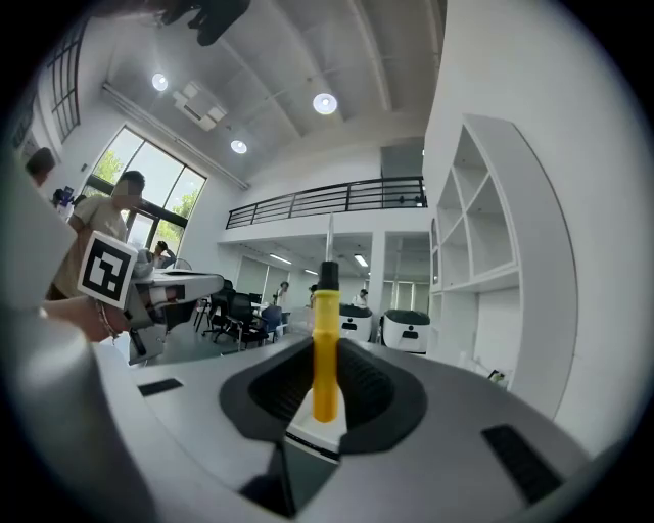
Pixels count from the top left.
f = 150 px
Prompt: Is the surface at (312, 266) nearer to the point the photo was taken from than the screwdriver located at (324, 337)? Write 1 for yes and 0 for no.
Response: 0

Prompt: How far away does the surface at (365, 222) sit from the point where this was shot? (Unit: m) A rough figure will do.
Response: 2.73

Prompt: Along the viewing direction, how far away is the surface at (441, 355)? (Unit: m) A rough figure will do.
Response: 0.75

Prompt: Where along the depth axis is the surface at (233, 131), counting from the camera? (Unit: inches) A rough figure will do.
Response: 145

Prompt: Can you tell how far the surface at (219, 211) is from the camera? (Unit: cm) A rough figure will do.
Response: 464

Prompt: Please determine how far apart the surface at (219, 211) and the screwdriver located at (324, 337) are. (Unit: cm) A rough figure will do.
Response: 629

